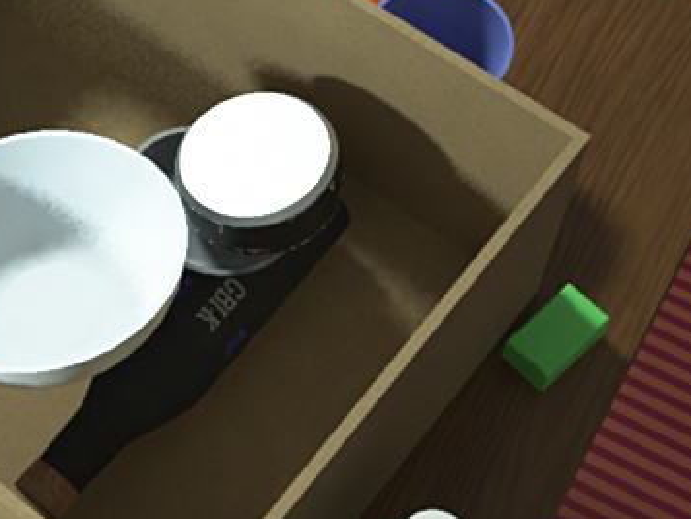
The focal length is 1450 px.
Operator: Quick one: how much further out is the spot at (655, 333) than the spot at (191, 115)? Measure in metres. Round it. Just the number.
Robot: 0.79
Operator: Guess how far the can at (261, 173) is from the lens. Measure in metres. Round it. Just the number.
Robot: 0.73
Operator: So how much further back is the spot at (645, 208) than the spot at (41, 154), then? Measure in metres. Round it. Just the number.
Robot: 0.14
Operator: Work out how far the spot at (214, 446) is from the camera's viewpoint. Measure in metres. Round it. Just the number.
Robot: 0.79
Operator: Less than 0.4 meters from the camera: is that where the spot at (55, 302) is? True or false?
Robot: false
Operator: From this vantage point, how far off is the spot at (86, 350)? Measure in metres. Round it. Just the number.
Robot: 0.70
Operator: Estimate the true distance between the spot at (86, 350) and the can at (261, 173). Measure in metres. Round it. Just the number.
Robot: 0.12
